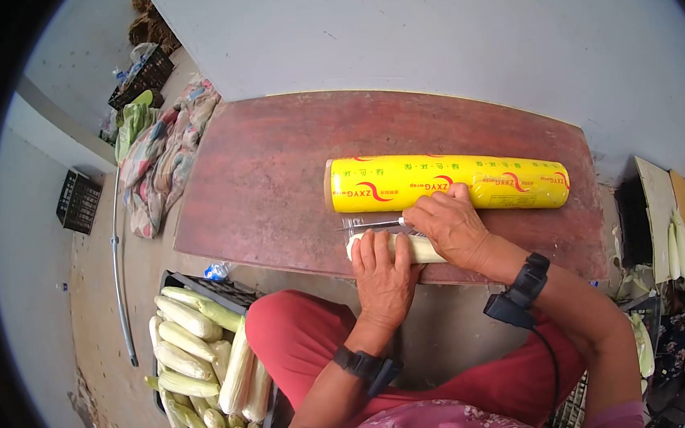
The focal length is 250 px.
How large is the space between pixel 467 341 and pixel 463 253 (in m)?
0.467

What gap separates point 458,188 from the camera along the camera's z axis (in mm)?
306

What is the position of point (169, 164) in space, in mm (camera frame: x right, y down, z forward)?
(-701, -204, 812)

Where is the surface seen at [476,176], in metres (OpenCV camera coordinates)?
(0.191, -0.057, 0.318)

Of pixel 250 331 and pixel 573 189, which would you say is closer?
pixel 250 331

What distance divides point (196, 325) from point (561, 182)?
0.713m

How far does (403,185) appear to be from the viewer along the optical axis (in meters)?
0.341

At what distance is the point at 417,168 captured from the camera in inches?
13.31

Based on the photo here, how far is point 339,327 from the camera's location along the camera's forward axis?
37.6 centimetres

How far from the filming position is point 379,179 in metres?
0.347

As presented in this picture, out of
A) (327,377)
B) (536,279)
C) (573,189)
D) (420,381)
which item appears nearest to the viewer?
(536,279)

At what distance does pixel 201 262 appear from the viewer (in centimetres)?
76.7

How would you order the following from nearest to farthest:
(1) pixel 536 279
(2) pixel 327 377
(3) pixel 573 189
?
(1) pixel 536 279 < (2) pixel 327 377 < (3) pixel 573 189

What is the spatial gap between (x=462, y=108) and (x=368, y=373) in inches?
20.77

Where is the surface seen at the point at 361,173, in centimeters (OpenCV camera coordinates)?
(2.6, -5.8, 35.2)

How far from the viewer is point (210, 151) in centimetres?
52.7

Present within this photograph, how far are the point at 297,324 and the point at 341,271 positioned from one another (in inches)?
4.93

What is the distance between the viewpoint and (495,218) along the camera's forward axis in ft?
1.232

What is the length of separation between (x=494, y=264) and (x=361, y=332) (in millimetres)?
201

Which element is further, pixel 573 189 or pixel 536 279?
pixel 573 189

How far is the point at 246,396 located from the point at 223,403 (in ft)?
0.157

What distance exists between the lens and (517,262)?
23.9 cm
